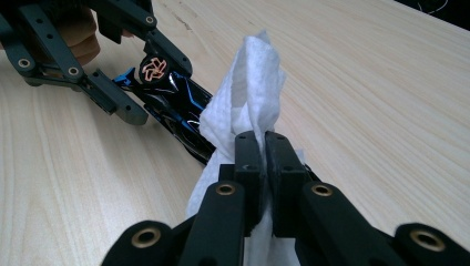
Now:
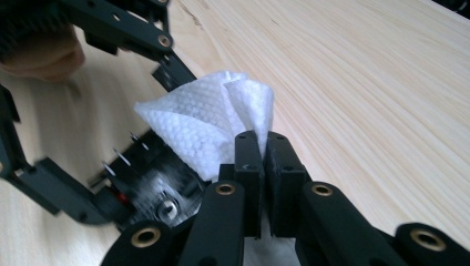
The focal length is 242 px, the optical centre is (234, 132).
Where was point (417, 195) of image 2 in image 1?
[356, 135]
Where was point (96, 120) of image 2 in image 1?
hidden
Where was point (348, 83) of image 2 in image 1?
[309, 63]
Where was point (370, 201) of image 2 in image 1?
[320, 139]
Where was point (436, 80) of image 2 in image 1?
[382, 57]
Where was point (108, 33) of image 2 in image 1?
moved
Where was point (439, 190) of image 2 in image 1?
[374, 130]
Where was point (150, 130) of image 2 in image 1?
moved
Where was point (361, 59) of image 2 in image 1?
[321, 45]
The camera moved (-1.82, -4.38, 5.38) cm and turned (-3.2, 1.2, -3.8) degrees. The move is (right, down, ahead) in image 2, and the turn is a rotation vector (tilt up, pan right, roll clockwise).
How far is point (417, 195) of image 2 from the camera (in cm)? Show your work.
Match in image 1: (356, 135)
Lens distortion: small
Corrected for the turn = (356, 135) rotated by (3.2, -1.2, 3.8) degrees = (350, 129)
Parallax in x = 350 - 417 = -67 px
Pixels from centre = 350 - 234 = 116 px
Depth = (focal length × move right - pixels from centre × move ahead) / parallax = (242 × (-1.82) - 116 × 5.38) / (-67) = (-440.44 - 624.08) / (-67) = -1064.52 / (-67) = 15.9 cm
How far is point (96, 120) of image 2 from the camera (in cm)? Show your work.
Match in image 1: hidden, so can't triangulate
Depth ≈ 16.9 cm
